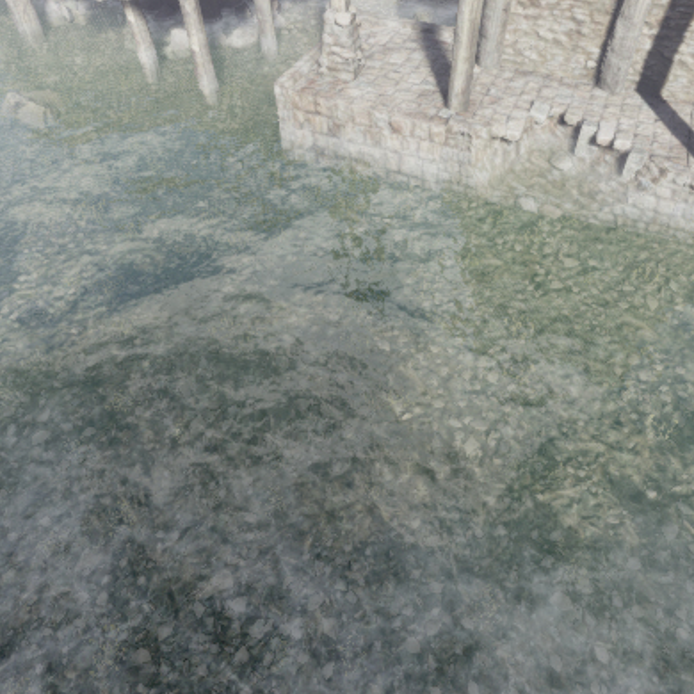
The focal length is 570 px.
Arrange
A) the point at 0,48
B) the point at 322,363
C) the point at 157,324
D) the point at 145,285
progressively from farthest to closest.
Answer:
the point at 0,48 > the point at 145,285 > the point at 157,324 > the point at 322,363

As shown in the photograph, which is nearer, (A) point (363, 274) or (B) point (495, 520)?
(B) point (495, 520)

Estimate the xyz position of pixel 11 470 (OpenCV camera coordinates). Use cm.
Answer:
(-442, 162, 824)

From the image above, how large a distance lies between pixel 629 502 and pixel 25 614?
7251mm

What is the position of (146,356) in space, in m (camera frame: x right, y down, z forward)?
(-3.09, 0.12, 9.38)

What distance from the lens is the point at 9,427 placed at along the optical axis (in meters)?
8.65

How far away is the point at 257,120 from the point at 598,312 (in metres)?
9.15

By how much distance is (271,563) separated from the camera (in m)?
7.09

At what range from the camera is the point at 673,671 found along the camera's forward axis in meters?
5.93

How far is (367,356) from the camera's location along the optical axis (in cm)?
900

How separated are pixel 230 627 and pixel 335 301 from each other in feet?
16.7

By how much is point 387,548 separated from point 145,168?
9925 mm

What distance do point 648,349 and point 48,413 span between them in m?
9.06

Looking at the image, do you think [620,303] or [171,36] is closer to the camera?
[620,303]

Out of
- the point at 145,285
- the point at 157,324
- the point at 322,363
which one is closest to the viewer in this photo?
the point at 322,363

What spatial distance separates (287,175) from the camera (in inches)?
479

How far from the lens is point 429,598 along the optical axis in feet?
21.8

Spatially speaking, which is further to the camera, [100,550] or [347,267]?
[347,267]

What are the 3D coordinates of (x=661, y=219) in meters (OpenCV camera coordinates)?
(5.81, -2.35, 9.83)

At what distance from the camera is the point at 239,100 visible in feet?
46.5

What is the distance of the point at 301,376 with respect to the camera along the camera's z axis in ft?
28.9

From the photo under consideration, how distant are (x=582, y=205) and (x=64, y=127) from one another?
12.1m

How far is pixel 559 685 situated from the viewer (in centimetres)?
597
